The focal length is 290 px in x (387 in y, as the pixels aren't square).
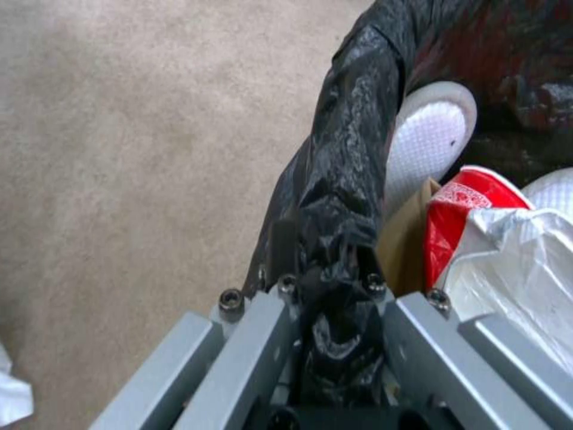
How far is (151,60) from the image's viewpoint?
65.8cm

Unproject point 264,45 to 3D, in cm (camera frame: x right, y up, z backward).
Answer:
(-5.8, 35.0, -81.0)

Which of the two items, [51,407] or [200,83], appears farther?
[200,83]

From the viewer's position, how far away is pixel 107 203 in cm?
48.2

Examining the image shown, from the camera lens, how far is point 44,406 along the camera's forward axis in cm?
35.1

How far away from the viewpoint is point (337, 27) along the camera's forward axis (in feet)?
3.23

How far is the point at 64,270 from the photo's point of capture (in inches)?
16.58

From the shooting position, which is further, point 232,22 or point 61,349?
point 232,22

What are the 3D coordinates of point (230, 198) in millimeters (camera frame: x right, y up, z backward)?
(-105, 21, -556)

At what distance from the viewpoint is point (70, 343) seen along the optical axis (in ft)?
1.27

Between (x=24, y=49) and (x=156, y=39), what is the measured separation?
0.818 ft

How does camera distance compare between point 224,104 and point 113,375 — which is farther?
point 224,104

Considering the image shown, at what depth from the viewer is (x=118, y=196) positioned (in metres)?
0.49

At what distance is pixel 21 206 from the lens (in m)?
0.44

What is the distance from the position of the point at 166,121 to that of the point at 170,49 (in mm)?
182

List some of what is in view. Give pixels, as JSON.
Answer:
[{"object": "black bag", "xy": [352, 150]}]

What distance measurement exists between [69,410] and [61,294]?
4.72 inches

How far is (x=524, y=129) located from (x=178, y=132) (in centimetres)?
55.6
